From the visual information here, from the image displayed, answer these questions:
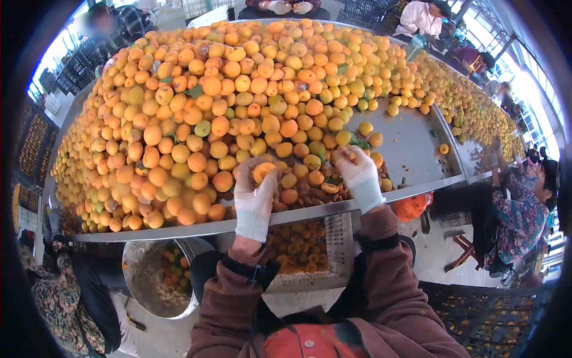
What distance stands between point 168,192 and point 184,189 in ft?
0.163

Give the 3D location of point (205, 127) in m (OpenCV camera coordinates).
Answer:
(-0.193, -0.139, 0.356)

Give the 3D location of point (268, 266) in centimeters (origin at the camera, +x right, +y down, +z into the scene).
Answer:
(-4.9, 14.8, 33.6)

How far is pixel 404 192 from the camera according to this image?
1.492 feet

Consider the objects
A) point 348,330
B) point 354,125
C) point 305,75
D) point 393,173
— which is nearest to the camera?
point 348,330

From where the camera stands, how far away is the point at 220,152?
400 millimetres

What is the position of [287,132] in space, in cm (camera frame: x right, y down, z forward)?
(-1.3, -14.6, 44.5)

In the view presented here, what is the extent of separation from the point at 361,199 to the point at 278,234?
551 millimetres

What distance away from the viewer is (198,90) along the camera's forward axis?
347 mm

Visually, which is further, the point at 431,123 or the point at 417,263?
the point at 417,263

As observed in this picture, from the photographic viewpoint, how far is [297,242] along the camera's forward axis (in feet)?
2.553

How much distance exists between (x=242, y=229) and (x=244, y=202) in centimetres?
4.4

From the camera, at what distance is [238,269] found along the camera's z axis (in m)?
0.275

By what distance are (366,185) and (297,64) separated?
37.7 cm

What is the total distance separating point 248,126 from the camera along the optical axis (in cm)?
39.1

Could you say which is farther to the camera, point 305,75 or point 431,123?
point 431,123

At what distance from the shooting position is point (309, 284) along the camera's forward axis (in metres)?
0.561

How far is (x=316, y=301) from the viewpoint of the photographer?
29.17 inches

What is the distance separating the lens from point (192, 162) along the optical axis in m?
0.363

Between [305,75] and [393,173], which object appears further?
[393,173]

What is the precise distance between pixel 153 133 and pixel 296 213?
39.1cm

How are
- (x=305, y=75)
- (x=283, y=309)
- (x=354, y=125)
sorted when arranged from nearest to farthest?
(x=305, y=75)
(x=354, y=125)
(x=283, y=309)

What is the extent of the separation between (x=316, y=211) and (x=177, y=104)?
1.340 feet
